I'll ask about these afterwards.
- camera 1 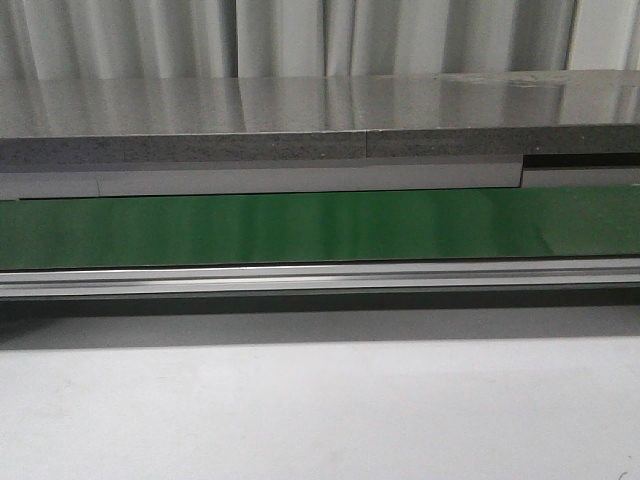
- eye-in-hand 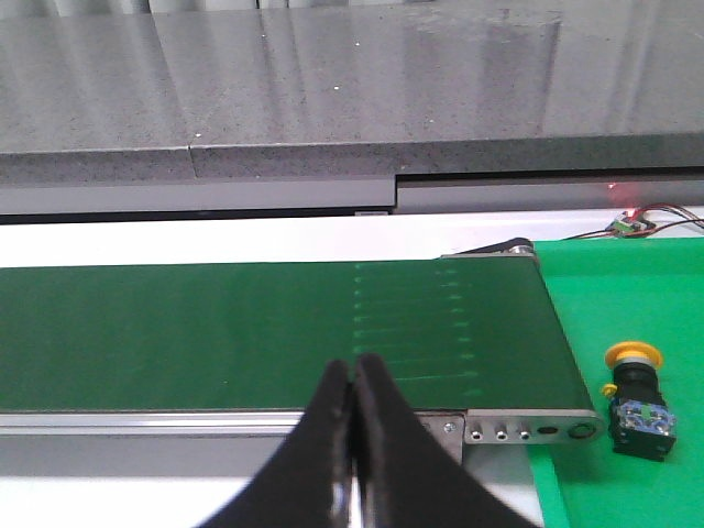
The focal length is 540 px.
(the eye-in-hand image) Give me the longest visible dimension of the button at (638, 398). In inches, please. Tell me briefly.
About 3.2 inches.
